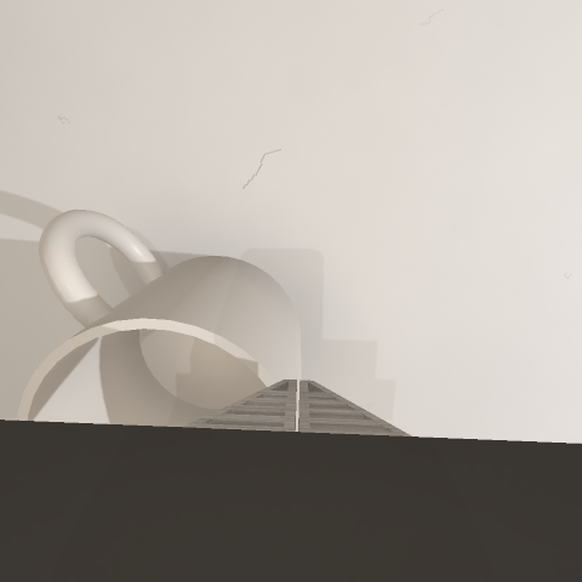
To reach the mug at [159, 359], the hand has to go left.
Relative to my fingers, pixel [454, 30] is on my right.
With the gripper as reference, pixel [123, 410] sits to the left.
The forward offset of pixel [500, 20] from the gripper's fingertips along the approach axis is 4.2 inches.
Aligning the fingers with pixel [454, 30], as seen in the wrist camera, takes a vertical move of 4.5 inches up.
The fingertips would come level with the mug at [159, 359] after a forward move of 3.9 inches.
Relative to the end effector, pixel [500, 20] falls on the right.
